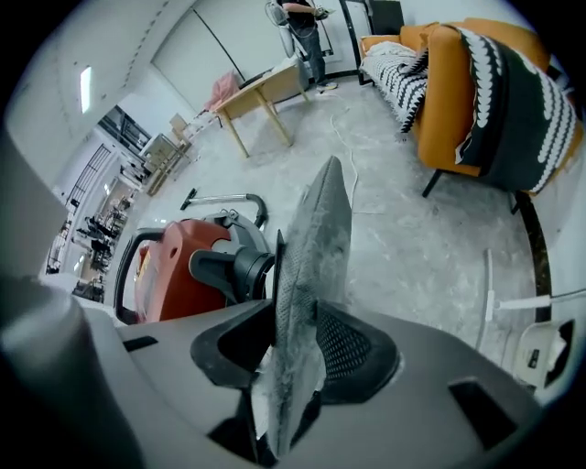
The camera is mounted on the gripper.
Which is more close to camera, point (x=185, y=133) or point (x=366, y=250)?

Point (x=366, y=250)

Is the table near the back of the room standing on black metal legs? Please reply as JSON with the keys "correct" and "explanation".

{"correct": false, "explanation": "The table's legs are light-coloured and look like wood, not black metal."}

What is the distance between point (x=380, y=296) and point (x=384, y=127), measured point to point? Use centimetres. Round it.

95 cm

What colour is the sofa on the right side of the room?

The sofa is orange.

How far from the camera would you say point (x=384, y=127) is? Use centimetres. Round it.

64 cm

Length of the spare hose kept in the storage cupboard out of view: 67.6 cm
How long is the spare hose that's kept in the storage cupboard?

The spare hose is 67.6 cm long.

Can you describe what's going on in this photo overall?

A gripper holds a grey, flat item upright in front of the camera, in a bright room with a pale floor. Around the room there is some furniture, a machine on the floor, and a person standing at the back.

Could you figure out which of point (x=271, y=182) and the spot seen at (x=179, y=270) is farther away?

Point (x=271, y=182)

